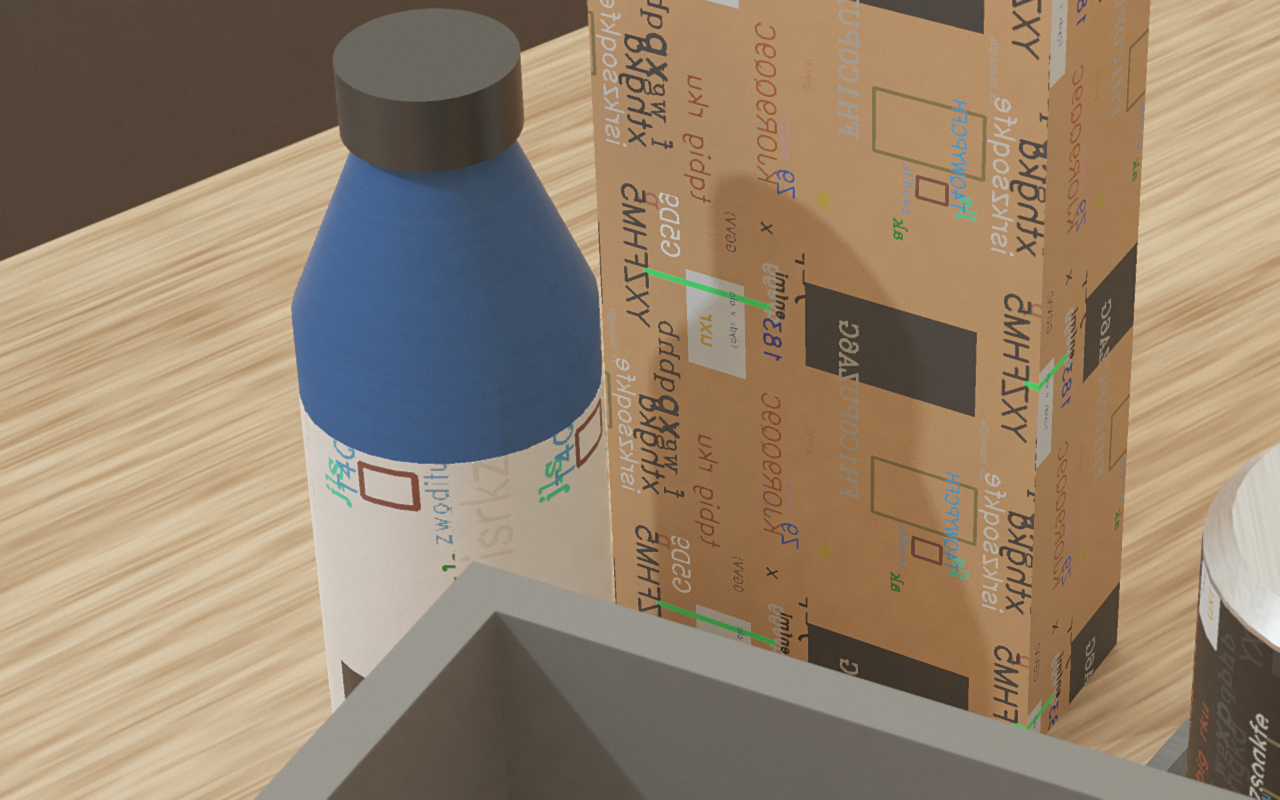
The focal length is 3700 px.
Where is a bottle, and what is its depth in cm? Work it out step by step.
Location: (443, 345)
Opposite edges: (297, 368), (600, 339)
Size in pixels = √((600 − 297)² + (368 − 339)²) = 304 px
Physical size ≈ 5.0 cm
Depth = focal length × physical size ÷ size in pixels = 3700 × 5.0 ÷ 304 = 60.9 cm
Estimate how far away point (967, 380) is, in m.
0.638
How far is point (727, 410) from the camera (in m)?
0.672
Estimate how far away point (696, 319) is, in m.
0.664
